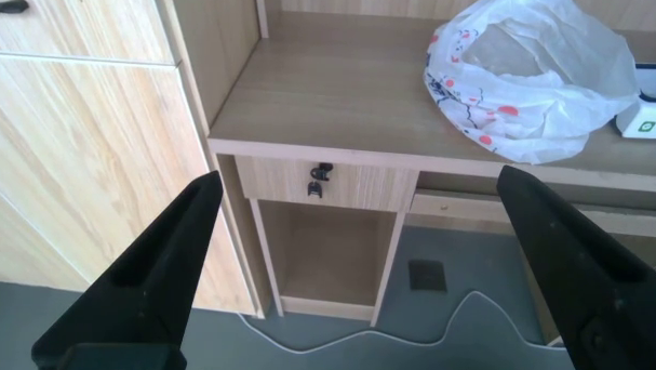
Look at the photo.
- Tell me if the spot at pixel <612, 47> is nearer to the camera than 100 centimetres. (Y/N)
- Y
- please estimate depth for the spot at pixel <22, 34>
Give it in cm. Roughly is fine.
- 44 centimetres
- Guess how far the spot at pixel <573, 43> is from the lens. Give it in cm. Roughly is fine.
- 60 centimetres
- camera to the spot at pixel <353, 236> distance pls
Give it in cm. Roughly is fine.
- 108 centimetres
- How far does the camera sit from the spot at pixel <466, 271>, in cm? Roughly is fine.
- 114 centimetres
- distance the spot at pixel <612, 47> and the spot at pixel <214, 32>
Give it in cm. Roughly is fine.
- 61 centimetres
